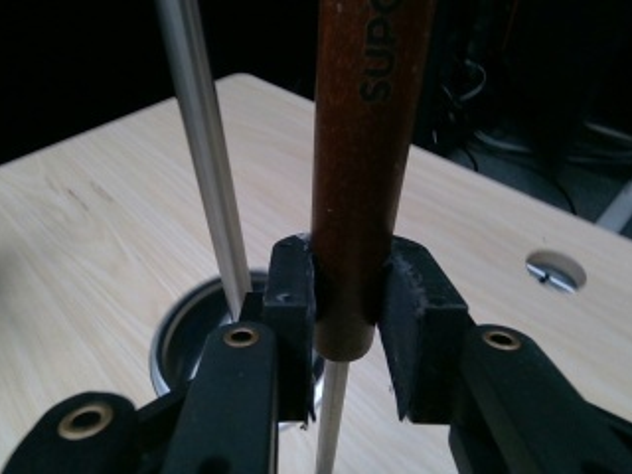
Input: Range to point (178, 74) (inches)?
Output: It's roughly 7.2 inches from the lens.
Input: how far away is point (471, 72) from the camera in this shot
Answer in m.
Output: It's 1.590 metres away.
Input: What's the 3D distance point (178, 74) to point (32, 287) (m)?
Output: Estimated: 0.295 metres.
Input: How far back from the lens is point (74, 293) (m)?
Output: The depth is 0.369 metres.
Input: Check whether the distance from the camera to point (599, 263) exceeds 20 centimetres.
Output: yes
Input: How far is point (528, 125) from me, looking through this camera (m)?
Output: About 1.621 metres.
